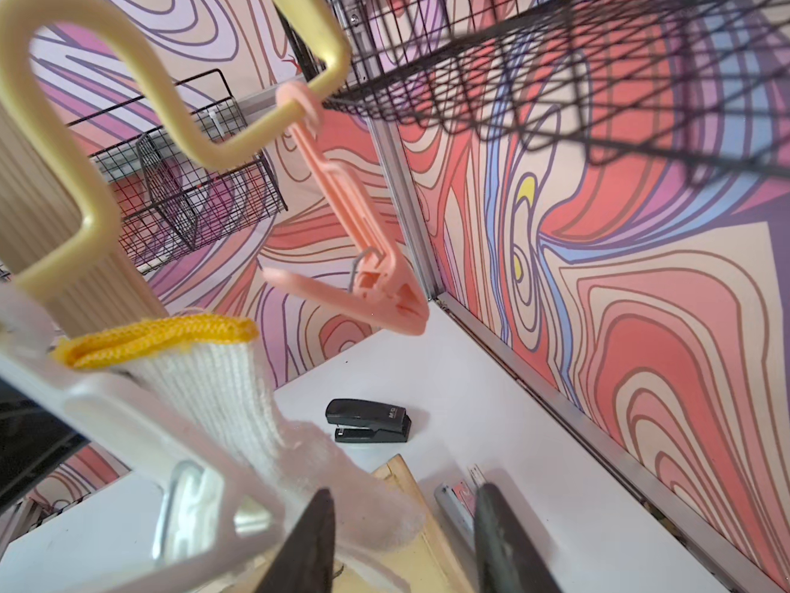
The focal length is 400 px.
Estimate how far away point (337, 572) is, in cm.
38.5
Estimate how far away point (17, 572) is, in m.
0.519
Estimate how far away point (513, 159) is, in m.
0.410
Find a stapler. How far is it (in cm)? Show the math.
Location: (378, 421)
Edges: (327, 420), (410, 420)
Apparent size = 410 − 327 = 83 px
Actual size ≈ 10.4 cm
Distance from the camera = focal length × actual size ÷ apparent size = 400 × 10.4 ÷ 83 = 50.1 cm
